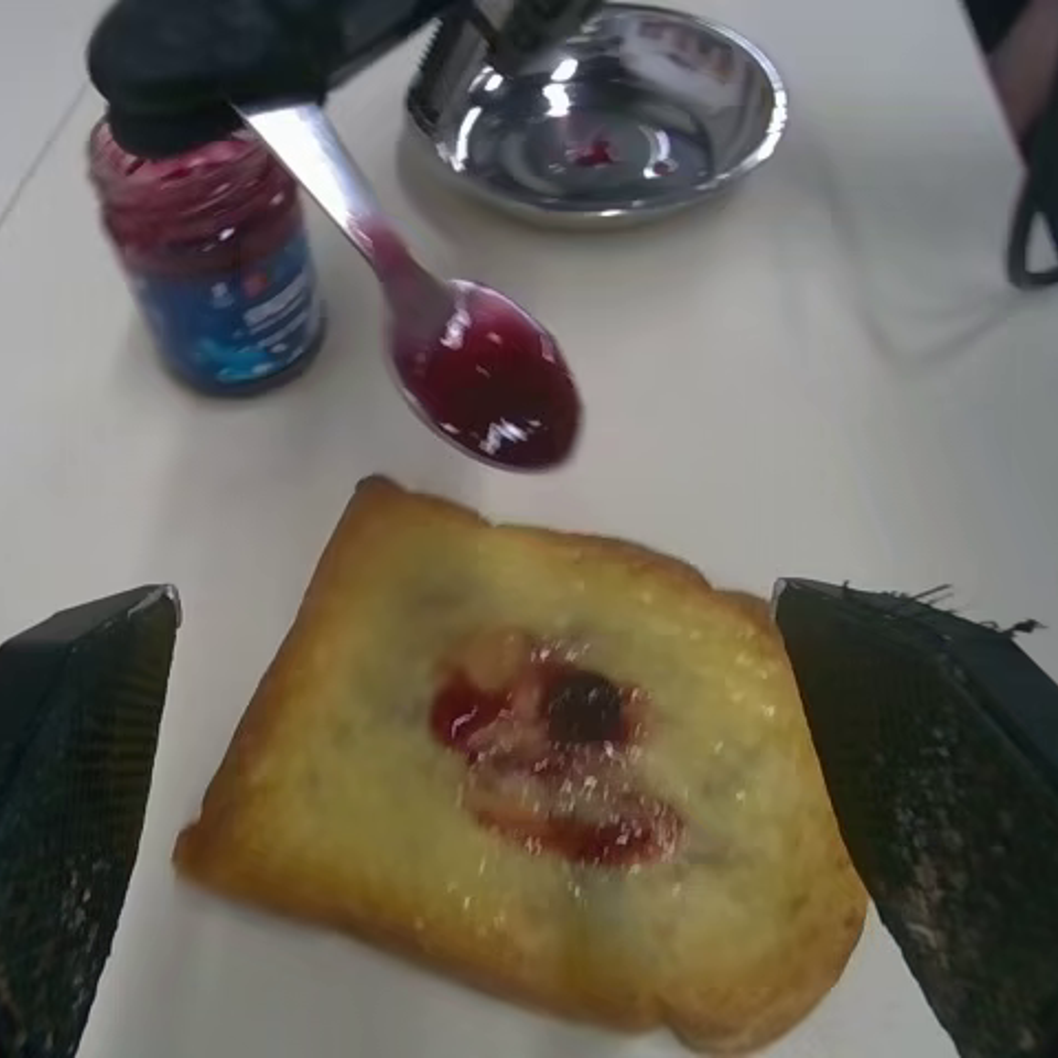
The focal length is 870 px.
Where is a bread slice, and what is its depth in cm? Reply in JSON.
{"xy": [530, 849], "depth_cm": 18.0}
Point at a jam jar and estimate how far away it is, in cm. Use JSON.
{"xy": [210, 254], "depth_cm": 24.2}
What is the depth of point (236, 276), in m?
0.249
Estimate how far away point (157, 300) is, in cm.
25.7
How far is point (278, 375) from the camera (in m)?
0.286
